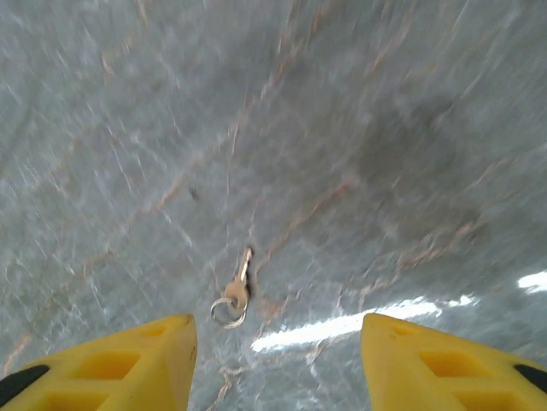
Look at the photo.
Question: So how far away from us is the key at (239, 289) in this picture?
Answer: 153 millimeters.

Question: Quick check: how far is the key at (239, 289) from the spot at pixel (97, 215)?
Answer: 90 millimeters.

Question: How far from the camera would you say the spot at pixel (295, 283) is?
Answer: 142 millimeters.

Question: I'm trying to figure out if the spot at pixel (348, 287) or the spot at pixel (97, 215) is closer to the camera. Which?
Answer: The spot at pixel (348, 287).

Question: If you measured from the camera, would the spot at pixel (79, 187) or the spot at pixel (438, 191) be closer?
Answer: The spot at pixel (438, 191).

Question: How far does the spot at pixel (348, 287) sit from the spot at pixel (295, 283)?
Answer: 22 millimeters.

